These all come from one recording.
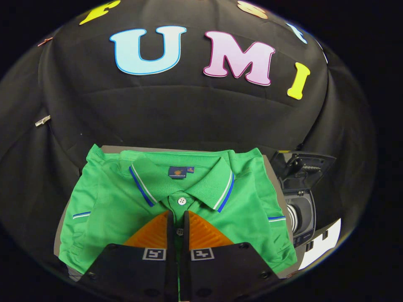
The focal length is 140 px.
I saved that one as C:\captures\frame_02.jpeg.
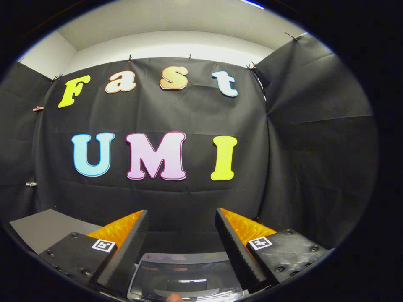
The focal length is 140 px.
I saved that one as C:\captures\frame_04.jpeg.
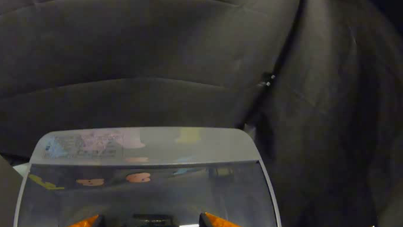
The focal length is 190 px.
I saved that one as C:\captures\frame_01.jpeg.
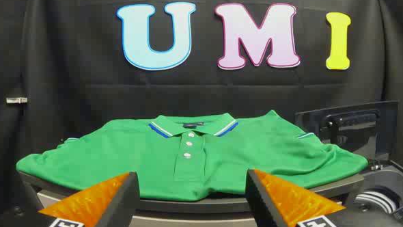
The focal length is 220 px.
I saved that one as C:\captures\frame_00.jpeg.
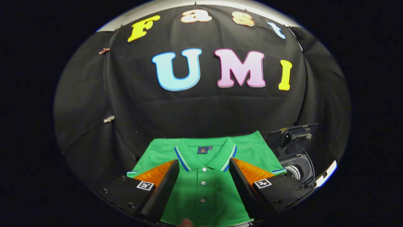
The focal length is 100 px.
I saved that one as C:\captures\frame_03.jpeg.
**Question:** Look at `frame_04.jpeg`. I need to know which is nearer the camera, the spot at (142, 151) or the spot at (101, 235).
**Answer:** the spot at (101, 235)

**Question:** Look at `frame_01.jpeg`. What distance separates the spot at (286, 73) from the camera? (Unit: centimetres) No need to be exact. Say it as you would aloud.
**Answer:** seventy-four centimetres

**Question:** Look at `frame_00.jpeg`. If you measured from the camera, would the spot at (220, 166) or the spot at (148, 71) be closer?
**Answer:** the spot at (220, 166)

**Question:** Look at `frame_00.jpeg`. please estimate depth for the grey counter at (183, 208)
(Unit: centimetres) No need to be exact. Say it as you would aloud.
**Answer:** twenty centimetres

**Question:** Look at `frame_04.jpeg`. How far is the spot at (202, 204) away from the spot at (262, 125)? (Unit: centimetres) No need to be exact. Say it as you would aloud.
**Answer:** seventy-seven centimetres

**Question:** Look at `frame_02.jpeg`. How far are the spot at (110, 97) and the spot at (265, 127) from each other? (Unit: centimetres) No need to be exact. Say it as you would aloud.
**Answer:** eighty-eight centimetres

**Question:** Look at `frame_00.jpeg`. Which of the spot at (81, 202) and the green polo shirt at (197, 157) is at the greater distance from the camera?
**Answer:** the green polo shirt at (197, 157)

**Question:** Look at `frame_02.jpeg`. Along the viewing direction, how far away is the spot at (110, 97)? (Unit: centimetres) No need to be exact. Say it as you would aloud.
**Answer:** fifty-one centimetres

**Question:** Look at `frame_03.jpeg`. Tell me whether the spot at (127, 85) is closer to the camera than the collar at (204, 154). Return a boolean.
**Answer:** false

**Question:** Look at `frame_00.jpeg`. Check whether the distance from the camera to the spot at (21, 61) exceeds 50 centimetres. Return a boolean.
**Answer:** true

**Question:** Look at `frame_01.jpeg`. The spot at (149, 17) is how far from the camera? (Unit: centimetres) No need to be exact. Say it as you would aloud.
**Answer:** fifty centimetres

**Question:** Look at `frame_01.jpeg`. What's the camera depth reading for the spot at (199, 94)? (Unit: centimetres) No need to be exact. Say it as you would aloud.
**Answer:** seventy-five centimetres

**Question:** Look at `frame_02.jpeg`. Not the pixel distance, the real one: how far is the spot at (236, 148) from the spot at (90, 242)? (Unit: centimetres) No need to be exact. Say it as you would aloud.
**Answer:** eighty-seven centimetres

